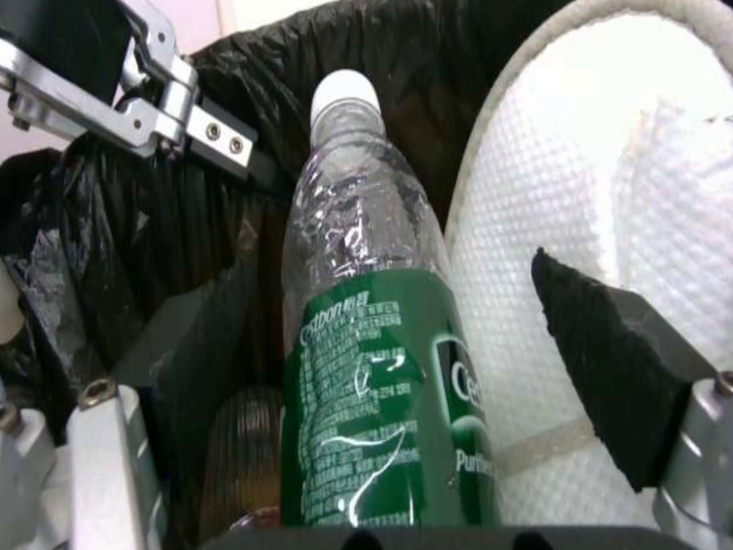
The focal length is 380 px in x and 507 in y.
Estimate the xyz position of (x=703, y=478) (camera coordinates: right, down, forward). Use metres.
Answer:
(0.066, 0.030, 0.075)

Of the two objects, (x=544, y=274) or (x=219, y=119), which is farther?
(x=219, y=119)

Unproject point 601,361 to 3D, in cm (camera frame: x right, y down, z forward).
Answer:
(6.2, 1.7, 10.1)

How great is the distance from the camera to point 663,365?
0.274ft

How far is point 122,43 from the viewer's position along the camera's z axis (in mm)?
135

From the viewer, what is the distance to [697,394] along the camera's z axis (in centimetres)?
7.7

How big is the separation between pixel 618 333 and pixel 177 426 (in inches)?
4.11

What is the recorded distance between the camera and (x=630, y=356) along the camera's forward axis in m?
0.092

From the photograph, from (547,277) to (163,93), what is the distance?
151 mm

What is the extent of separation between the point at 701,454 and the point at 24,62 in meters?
0.185

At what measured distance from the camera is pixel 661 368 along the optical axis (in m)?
0.084

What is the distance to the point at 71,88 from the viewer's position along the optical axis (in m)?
0.124

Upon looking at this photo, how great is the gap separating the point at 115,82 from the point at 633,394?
17.4cm

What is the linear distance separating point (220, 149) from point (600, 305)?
148 millimetres

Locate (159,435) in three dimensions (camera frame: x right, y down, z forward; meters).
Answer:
(-0.042, 0.024, 0.078)

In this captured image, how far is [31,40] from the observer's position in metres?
0.112

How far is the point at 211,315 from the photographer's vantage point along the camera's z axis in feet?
0.327

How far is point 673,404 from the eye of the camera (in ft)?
0.267

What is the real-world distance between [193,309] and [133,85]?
0.092m
